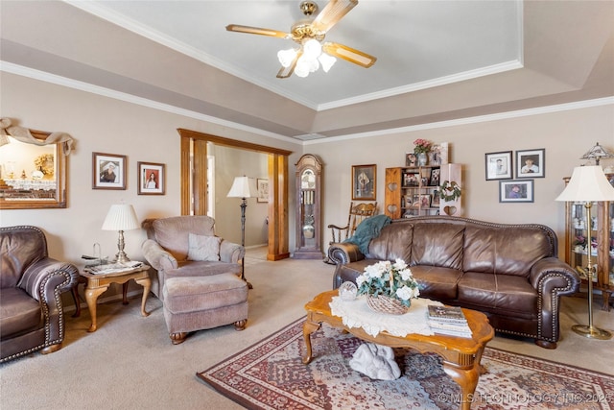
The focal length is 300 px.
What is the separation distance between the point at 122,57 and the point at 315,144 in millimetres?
4086

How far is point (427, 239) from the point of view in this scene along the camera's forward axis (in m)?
3.69

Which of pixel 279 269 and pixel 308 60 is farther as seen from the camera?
pixel 279 269

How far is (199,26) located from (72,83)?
1.60m

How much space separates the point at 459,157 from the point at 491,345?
128 inches

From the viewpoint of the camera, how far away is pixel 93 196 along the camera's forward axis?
3.52 metres

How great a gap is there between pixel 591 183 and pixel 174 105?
15.6 ft

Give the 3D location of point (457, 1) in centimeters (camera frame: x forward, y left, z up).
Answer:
(259, -127, 173)

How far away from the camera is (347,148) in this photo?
20.2 feet

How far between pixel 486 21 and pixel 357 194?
3567 mm

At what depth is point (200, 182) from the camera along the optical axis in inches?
189

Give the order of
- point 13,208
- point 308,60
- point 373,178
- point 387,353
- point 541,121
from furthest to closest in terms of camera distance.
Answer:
point 373,178 → point 541,121 → point 13,208 → point 308,60 → point 387,353

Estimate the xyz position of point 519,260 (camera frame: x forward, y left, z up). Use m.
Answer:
(3.13, -2.18, -0.57)

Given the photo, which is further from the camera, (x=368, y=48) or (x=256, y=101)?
(x=256, y=101)

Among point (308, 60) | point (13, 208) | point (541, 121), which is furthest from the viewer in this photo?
point (541, 121)

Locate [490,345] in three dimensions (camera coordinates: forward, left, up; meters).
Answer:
(2.57, -1.55, -1.18)

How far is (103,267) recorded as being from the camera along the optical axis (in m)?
3.06

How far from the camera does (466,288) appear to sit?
2795 millimetres

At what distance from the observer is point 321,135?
6.15 meters

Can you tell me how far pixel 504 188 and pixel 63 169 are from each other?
5.75 m

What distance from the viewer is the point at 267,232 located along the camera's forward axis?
8.27m

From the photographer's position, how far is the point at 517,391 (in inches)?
76.2

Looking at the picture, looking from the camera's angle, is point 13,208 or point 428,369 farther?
point 13,208
